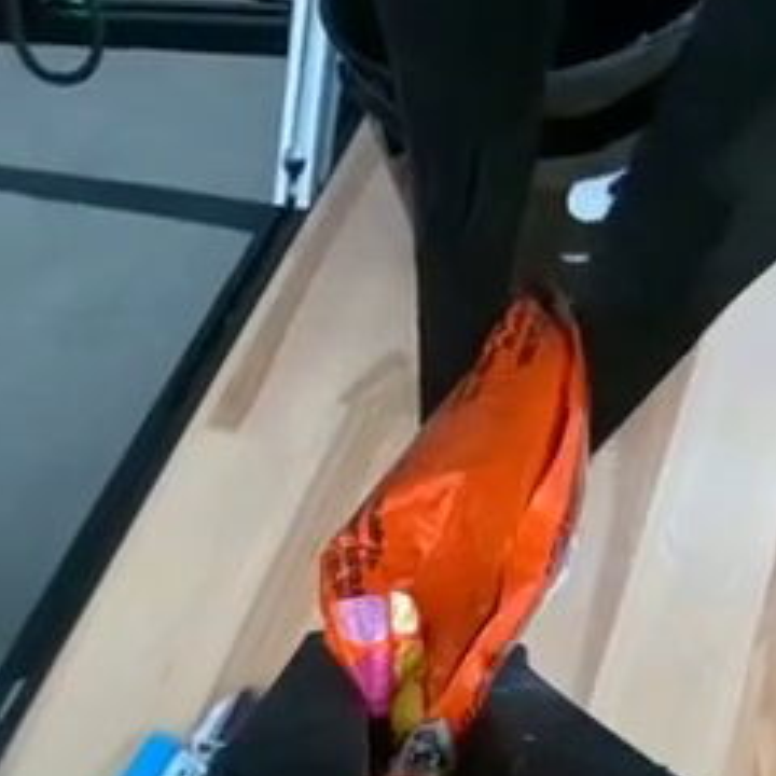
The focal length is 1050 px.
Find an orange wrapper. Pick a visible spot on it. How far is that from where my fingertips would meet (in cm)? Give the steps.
Where the fingertips would meet: pixel (430, 696), depth: about 10.9 cm
Orange wrapper: pixel (447, 554), depth: about 9.7 cm
Ahead = object depth - fingertip depth = 9.7 - 10.9 = -1.2 cm
Right of the fingertips: about 0.0 cm
Down from the fingertips: about -1.5 cm
Distance = sqrt(ahead^2 + right^2 + down^2) = sqrt((-1.2)^2 + 0.0^2 + (-1.5)^2) = 1.9 cm
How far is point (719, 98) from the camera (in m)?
0.105
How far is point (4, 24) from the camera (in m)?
0.609
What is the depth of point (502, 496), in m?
0.100
